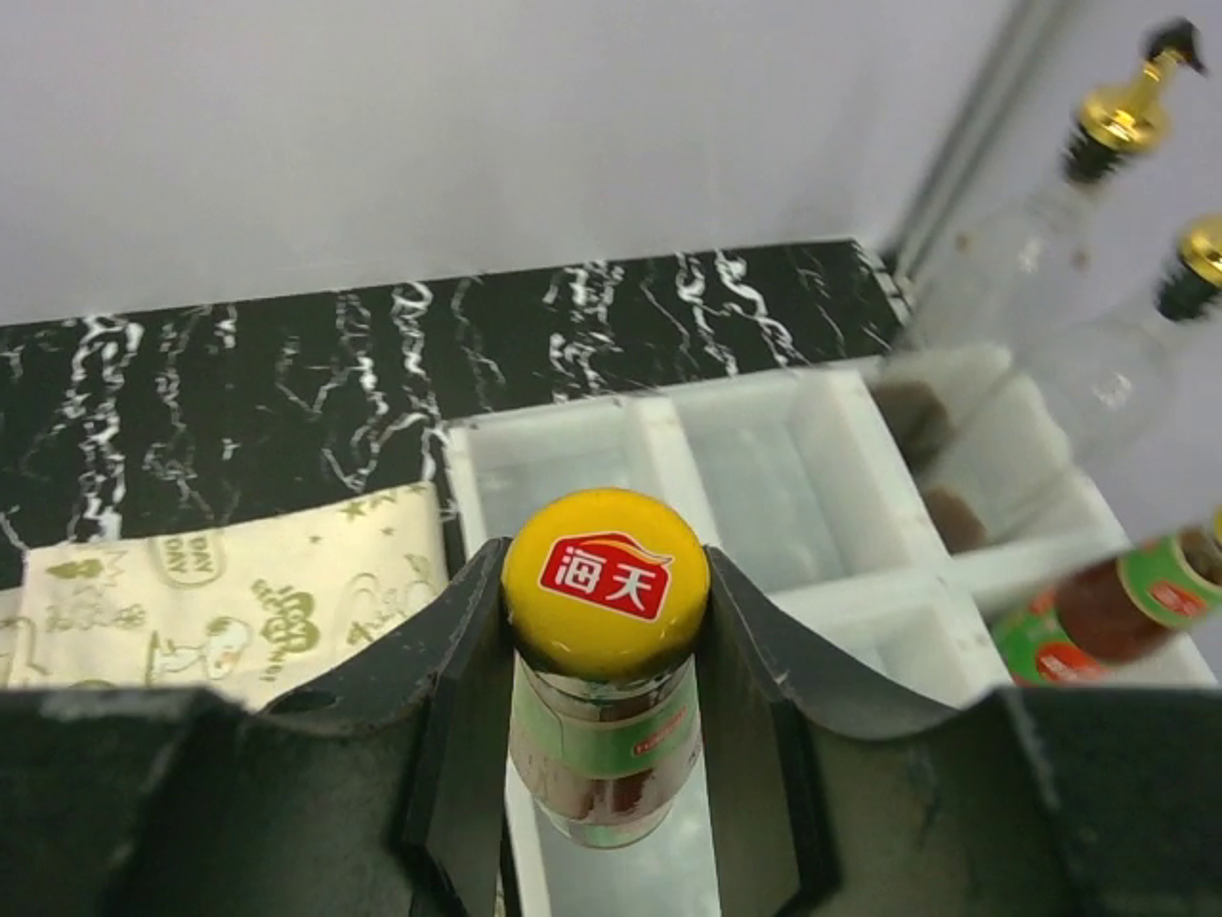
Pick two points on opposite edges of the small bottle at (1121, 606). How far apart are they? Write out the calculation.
Actual span ≈ 4.7 cm
Endpoints: (1102, 563), (1143, 655)
Span in the image = sqrt((1143 - 1102)^2 + (655 - 563)^2) = 101 px
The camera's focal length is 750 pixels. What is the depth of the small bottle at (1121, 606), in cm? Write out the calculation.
Distance = focal length * actual span / span in the image = 750 * 4.7 / 101 = 34.9 cm
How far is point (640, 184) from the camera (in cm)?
55.0
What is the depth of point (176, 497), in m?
0.470
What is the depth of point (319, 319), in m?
0.551
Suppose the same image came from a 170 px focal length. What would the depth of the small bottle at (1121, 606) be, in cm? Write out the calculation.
Distance = focal length * actual span / span in the image = 170 * 4.7 / 101 = 7.9 cm
